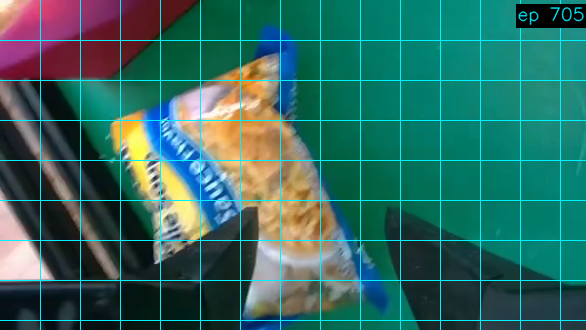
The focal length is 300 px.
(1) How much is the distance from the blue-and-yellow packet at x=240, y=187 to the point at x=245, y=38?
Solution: Best guess: 8.6 cm.
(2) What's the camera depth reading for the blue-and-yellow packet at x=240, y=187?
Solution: 12.7 cm from the camera.
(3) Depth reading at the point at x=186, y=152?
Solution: Its depth is about 13.5 cm.
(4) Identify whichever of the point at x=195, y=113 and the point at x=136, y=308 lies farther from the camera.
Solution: The point at x=195, y=113, it's more distant.
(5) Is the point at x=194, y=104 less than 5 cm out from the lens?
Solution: nope
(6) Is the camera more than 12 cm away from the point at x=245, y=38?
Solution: yep
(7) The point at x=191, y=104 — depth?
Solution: 13.4 cm, roughly.
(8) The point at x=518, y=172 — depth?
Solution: About 13.6 cm from the camera.
